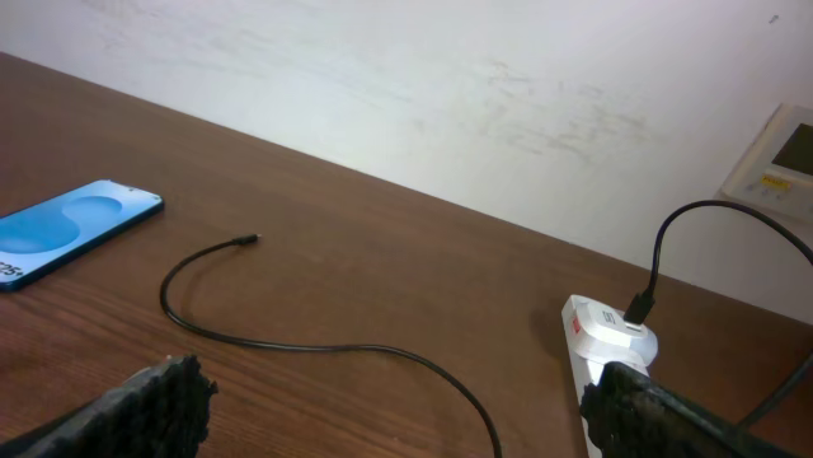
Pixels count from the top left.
<question>what's the side-to-side gap from the fingers to the phone located at x=60, y=228
Roughly is fine.</question>
<answer>29 cm to the left</answer>
<question>How far forward of the tool tip is the phone located at x=60, y=228, along the tool axis? Roughly is fine.</question>
<answer>24 cm</answer>
